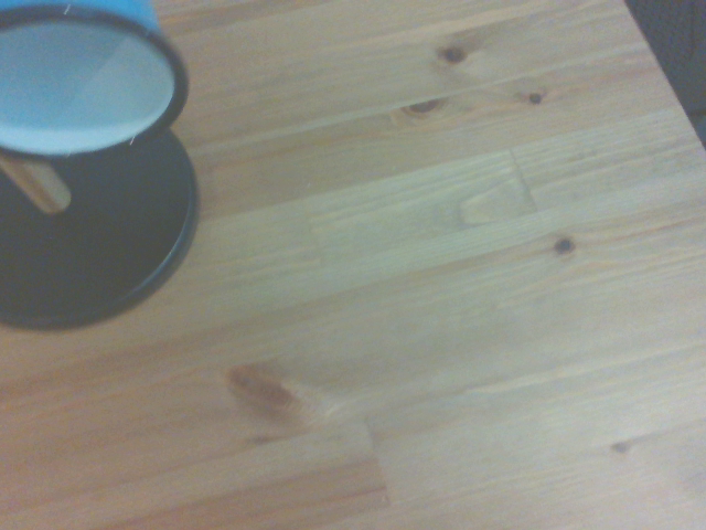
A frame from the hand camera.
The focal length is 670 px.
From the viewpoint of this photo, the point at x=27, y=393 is 0.360 m away.
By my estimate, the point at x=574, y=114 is 0.422 m from the camera.
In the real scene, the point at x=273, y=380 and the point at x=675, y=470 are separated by 0.214 m, point to point.
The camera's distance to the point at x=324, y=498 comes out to 0.342 m.
